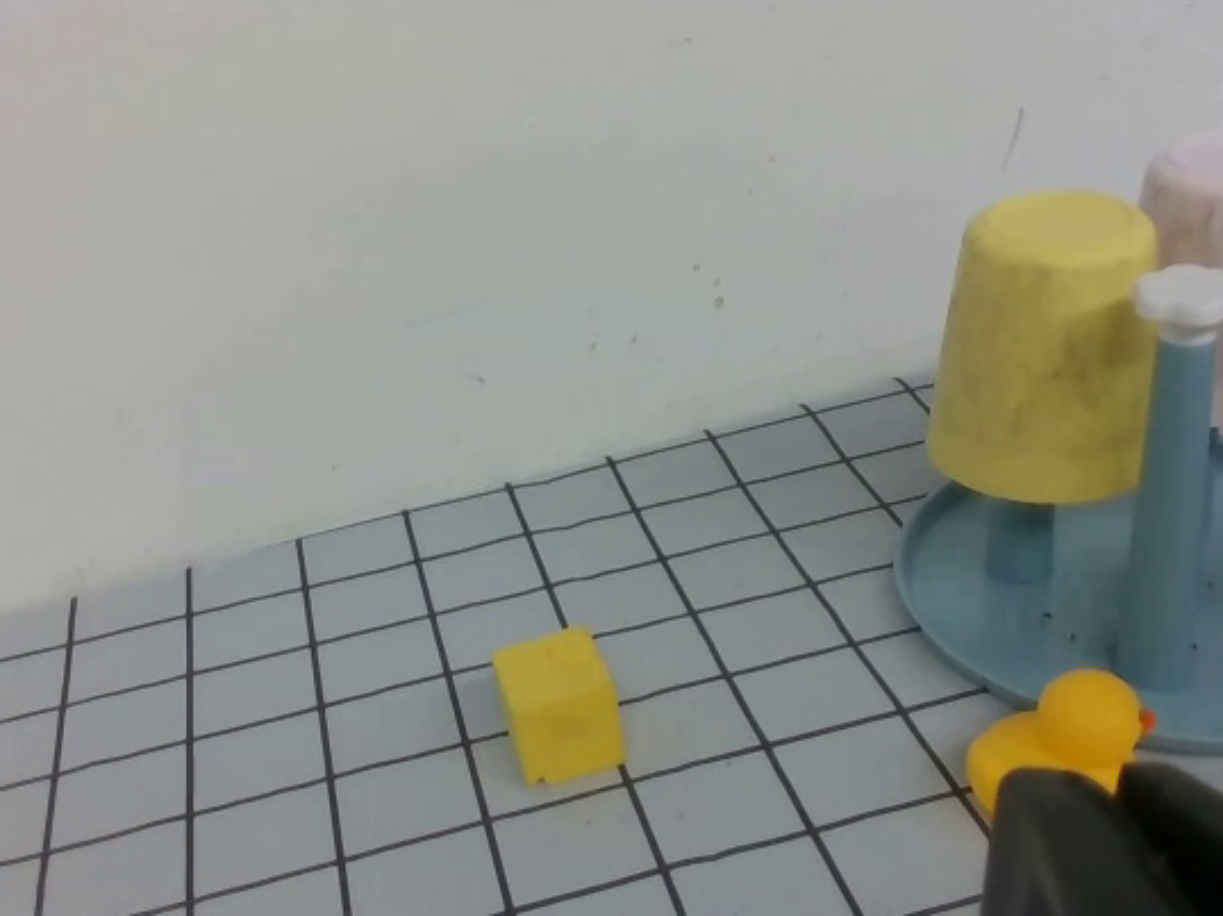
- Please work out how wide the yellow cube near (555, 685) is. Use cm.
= 3.6
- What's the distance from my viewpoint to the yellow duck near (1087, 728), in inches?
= 15.6
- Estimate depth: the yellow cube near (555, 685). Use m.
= 0.456
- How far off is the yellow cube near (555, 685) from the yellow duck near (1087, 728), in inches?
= 6.4
